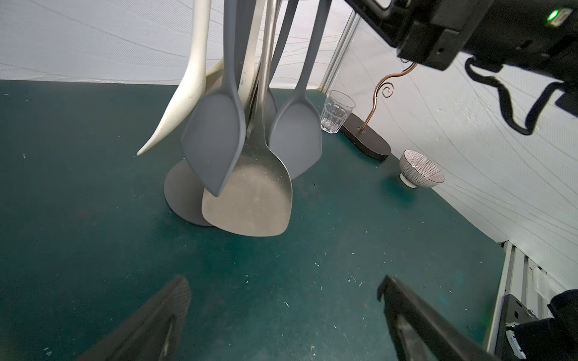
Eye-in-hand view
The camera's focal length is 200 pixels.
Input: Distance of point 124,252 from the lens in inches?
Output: ~9.1 inches
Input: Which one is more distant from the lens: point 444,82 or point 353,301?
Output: Point 444,82
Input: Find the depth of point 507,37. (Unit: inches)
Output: ~4.1 inches
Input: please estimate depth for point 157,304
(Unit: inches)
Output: ~3.0 inches
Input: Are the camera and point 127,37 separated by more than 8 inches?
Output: Yep
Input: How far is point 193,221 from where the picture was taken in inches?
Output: ~11.0 inches
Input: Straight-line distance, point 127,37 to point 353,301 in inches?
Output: ~23.3 inches
